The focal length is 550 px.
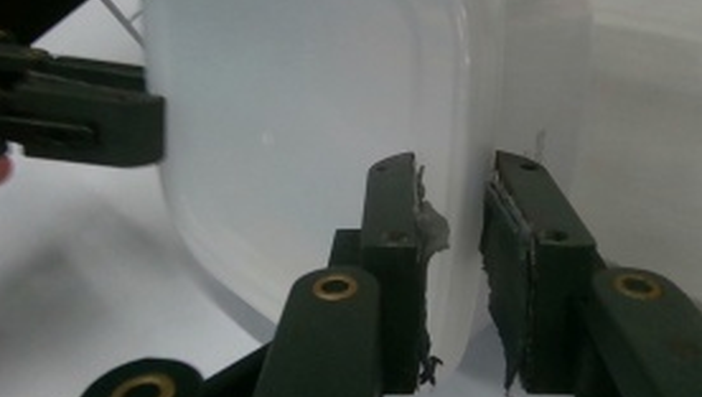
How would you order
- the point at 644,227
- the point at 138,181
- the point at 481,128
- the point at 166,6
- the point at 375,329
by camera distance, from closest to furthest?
the point at 375,329 < the point at 481,128 < the point at 644,227 < the point at 166,6 < the point at 138,181

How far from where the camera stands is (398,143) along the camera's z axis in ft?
0.44

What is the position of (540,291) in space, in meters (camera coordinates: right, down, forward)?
(0.026, 0.013, 0.074)

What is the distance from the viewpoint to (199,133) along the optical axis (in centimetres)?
18.7

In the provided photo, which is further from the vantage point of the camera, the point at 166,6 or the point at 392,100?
the point at 166,6

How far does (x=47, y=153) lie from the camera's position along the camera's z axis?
0.575 ft

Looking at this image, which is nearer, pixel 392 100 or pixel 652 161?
pixel 392 100

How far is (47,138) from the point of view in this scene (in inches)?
6.79

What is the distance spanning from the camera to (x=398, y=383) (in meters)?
0.08

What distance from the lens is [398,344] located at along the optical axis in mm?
79

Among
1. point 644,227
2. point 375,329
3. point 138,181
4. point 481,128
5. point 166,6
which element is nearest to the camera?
point 375,329

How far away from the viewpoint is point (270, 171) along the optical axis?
177 mm

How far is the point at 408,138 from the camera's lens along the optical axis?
129 millimetres

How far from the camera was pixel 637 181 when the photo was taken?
159 mm

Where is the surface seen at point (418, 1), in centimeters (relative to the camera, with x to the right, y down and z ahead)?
(1.4, -4.0, 11.0)

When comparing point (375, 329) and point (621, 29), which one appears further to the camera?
point (621, 29)

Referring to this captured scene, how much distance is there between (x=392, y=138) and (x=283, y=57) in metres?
0.05

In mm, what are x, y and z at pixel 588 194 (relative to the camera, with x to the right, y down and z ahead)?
(73, -1, 164)

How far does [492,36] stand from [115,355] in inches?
7.66

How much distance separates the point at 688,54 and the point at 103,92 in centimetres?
19.1

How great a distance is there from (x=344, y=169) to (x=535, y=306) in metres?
0.09

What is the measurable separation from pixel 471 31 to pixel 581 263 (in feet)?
0.17

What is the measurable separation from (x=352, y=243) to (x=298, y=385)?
0.03 meters
